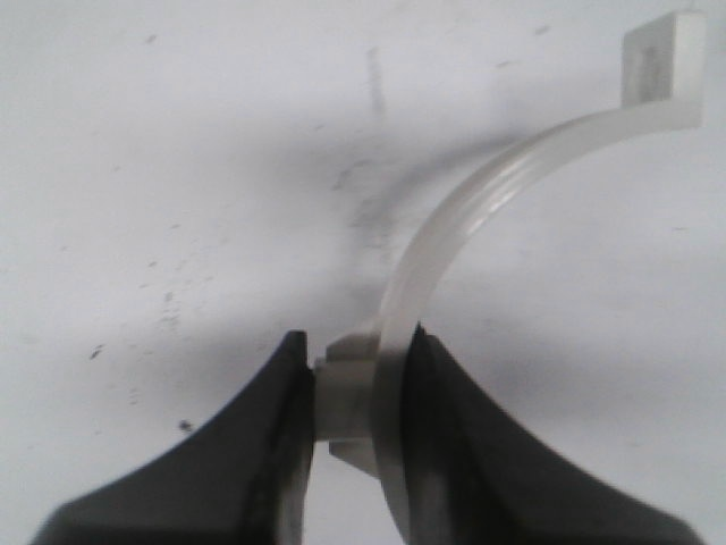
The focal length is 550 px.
Between the point at (x=116, y=42) and the point at (x=318, y=411), the more distant from the lens is the point at (x=116, y=42).
From the look of it, the point at (x=701, y=328) is 19.1 centimeters from the camera.
A string stretched from the point at (x=96, y=263) to the point at (x=107, y=50) would measure 6.8 centimeters.
In this image, the depth of the point at (x=32, y=363) is roughly 18.4 centimeters.
The z-distance from the camera to the point at (x=96, y=263) is 18.3 centimeters.
Measured point to point, the point at (x=196, y=33) and the point at (x=116, y=42) are 2.5 centimeters apart.
The distance separating the point at (x=701, y=328) and the point at (x=32, y=363) is roughly 22.4 centimeters.
